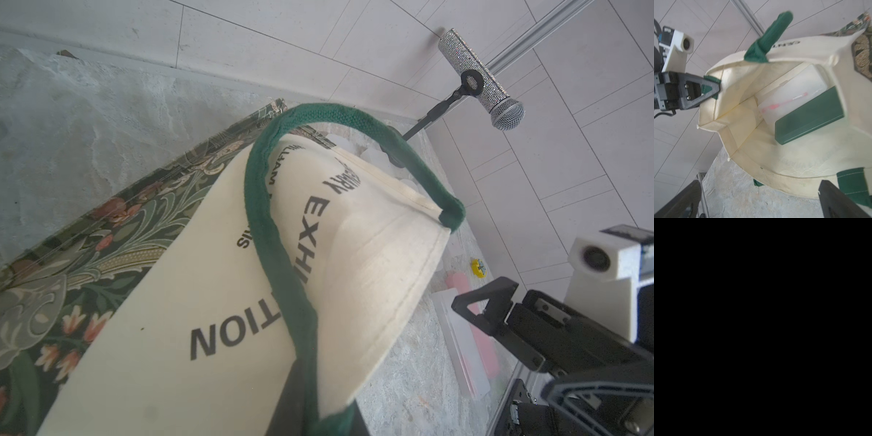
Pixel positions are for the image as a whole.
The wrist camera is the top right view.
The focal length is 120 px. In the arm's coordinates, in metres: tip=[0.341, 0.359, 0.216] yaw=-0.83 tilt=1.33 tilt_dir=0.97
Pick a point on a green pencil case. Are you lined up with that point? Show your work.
Green pencil case: pixel (809, 116)
Going straight down, the gripper lands at: (842, 215)
Gap right in the picture ≈ 0.016 m, after correcting for the viewing angle (in raw pixels, the point is left of the landing spot)
Gap up in the picture ≈ 0.157 m
Picture right, in the arm's axes = (cos(yaw), sin(yaw)) = (cos(-0.83), sin(-0.83)) = (0.675, -0.738)
Picture up, in the arm's axes = (-sin(yaw), cos(yaw)) = (0.738, 0.675)
Move = gap right × picture right + gap up × picture up = 0.016 × (0.675, -0.738) + 0.157 × (0.738, 0.675) = (0.127, 0.094) m
Target = tip + move = (0.341, 0.359) + (0.127, 0.094) = (0.468, 0.453) m
Length of the move = √(0.127² + 0.094²) = 0.158 m
Lined up (within 0.02 m)? 0.158 ≥ 0.02, so no
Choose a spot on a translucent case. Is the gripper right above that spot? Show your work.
Translucent case: pixel (790, 90)
Going straight down, the gripper lands at: (842, 215)
Gap right in the picture ≈ 0.002 m
Gap up in the picture ≈ 0.227 m
Picture right, in the arm's axes = (cos(yaw), sin(yaw)) = (cos(-0.83), sin(-0.83)) = (0.675, -0.738)
Picture up, in the arm's axes = (-sin(yaw), cos(yaw)) = (0.738, 0.675)
Move = gap right × picture right + gap up × picture up = 0.002 × (0.675, -0.738) + 0.227 × (0.738, 0.675) = (0.169, 0.152) m
Target = tip + move = (0.341, 0.359) + (0.169, 0.152) = (0.510, 0.511) m
Length of the move = √(0.169² + 0.152²) = 0.227 m
Lined up (within 0.02 m)? 0.227 ≥ 0.02, so no
